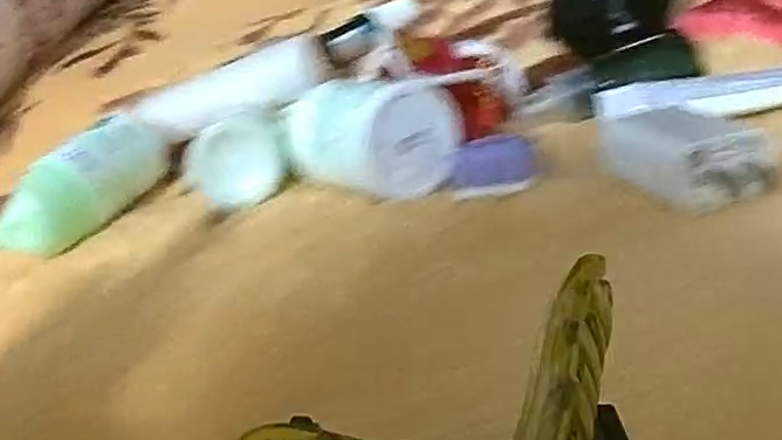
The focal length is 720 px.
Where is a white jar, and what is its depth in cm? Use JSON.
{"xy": [365, 136], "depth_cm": 26.5}
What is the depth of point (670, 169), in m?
0.218
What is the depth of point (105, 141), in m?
0.328
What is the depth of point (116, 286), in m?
0.265
